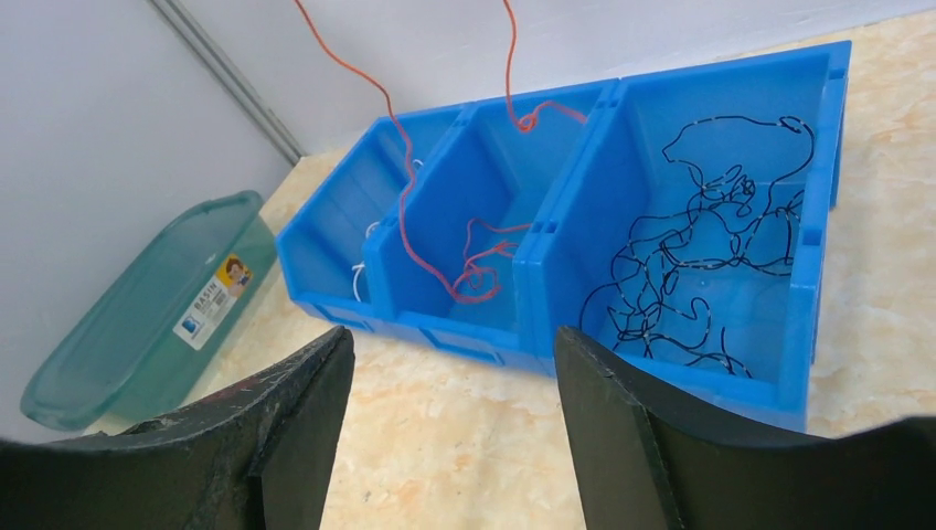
The bin seen at (826, 166) lies ahead of the gripper tips, along the gripper axis, by 12.2 centimeters.
To grasp the bin seen at (826, 166), the jaws have to slide right.
